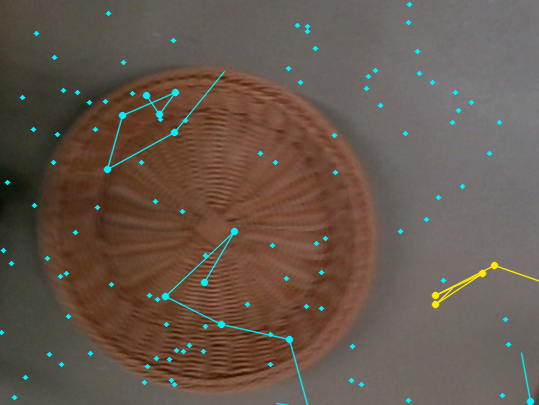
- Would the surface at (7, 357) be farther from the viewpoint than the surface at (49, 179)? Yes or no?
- yes
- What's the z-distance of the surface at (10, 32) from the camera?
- around 55.4 centimetres
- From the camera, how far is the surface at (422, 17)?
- around 51.5 centimetres
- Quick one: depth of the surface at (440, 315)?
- around 57.2 centimetres
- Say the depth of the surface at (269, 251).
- around 55.7 centimetres
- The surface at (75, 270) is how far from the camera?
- around 55.4 centimetres
